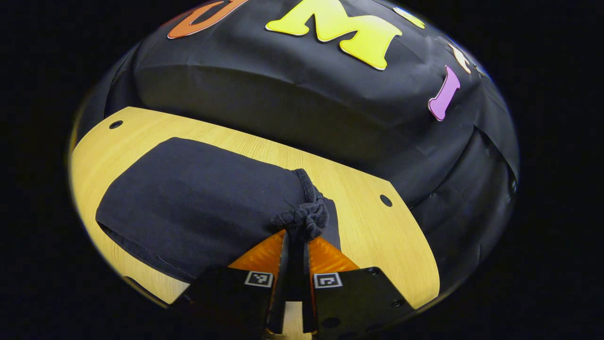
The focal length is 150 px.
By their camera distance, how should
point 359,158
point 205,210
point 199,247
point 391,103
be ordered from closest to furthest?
1. point 199,247
2. point 205,210
3. point 391,103
4. point 359,158

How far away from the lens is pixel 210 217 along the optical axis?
0.477 ft

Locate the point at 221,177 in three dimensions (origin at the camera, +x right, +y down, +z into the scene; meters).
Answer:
(-0.118, 0.009, 0.200)

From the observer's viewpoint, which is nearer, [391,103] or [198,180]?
[198,180]

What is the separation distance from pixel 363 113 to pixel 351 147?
0.413 feet

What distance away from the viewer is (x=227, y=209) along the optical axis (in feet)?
0.54

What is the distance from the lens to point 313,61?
0.875 ft

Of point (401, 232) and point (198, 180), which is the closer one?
point (198, 180)

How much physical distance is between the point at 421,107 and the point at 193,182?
63.0 centimetres

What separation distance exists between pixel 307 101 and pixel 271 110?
0.311 ft

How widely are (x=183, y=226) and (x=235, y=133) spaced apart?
296 millimetres

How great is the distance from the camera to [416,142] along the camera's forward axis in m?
0.42

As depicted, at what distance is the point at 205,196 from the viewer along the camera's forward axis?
0.538 ft

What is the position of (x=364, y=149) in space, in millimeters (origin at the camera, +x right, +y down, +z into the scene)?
(197, -83, 443)

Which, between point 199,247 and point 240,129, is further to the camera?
point 240,129

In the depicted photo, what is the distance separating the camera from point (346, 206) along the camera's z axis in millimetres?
301

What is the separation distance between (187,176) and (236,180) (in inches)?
3.04

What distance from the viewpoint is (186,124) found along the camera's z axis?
0.29 m

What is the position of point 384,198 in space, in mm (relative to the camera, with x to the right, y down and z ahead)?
(254, 89, 409)

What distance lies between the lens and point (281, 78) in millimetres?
292

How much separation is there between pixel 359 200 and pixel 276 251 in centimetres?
28.5

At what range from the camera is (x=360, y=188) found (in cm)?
39.1

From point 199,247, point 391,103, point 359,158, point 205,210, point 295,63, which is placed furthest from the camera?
point 359,158
